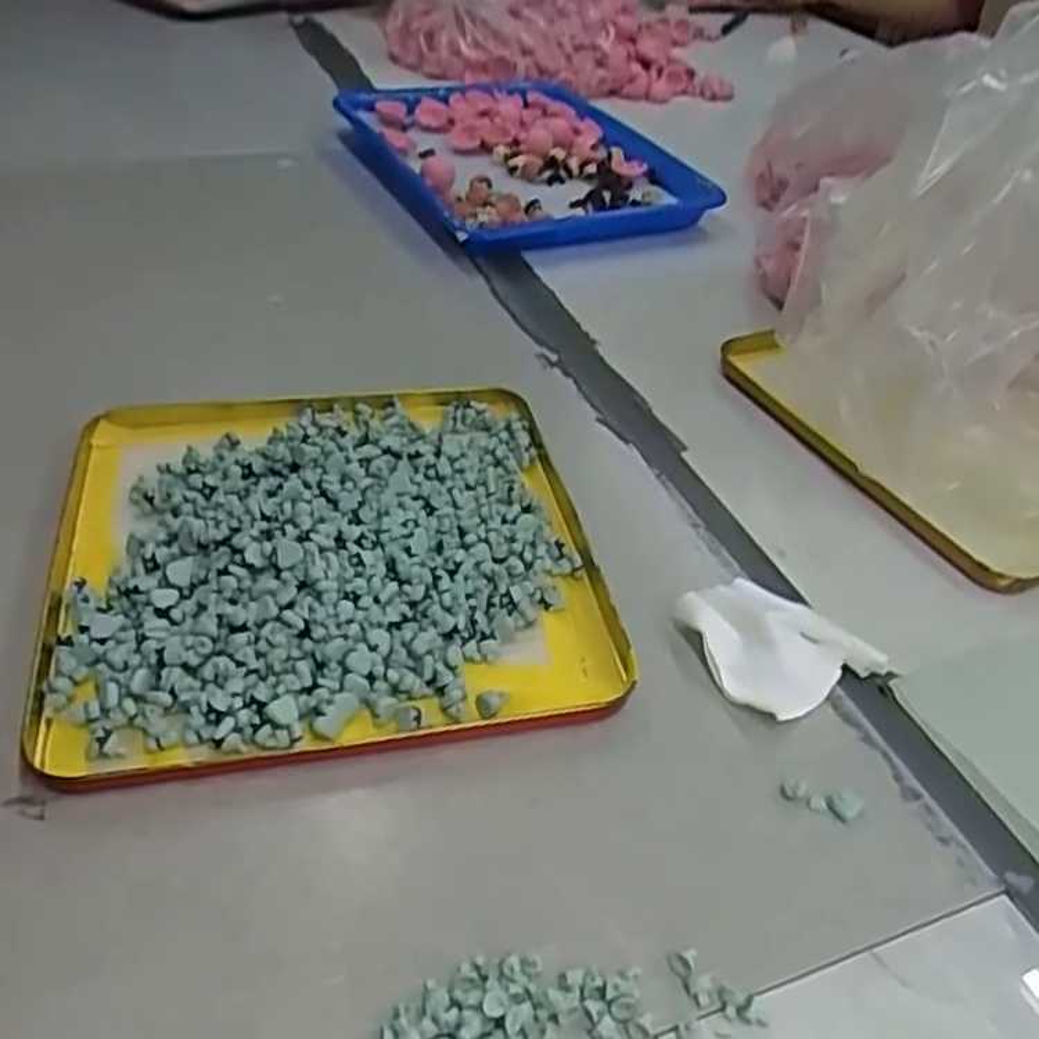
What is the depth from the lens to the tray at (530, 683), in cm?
44.9
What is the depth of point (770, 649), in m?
0.42
